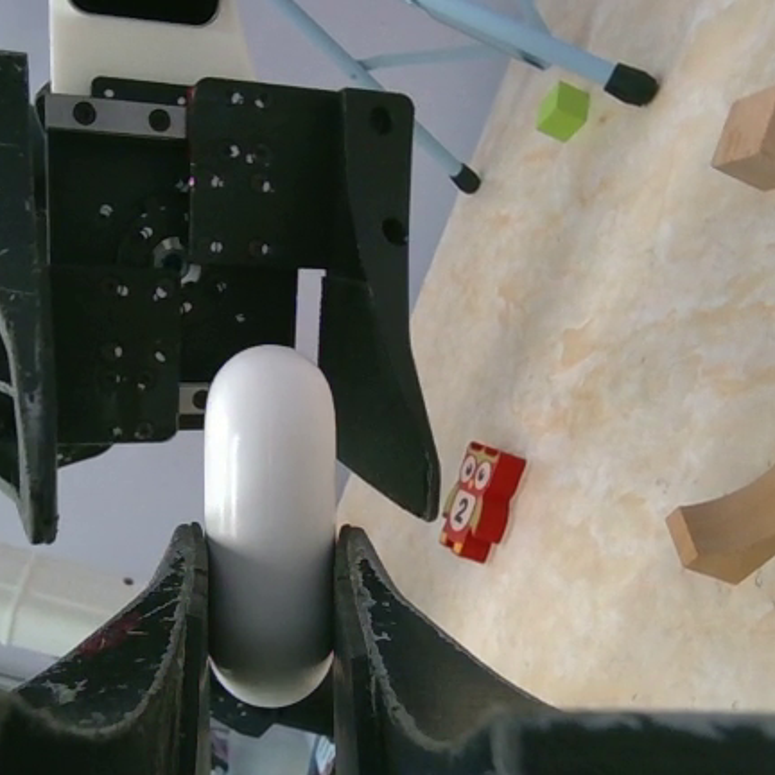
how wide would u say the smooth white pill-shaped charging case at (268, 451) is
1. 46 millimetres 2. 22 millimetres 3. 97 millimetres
2.
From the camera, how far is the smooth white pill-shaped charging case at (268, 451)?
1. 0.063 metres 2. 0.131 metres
2.
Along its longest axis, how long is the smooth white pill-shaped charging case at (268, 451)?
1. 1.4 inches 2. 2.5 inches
2.
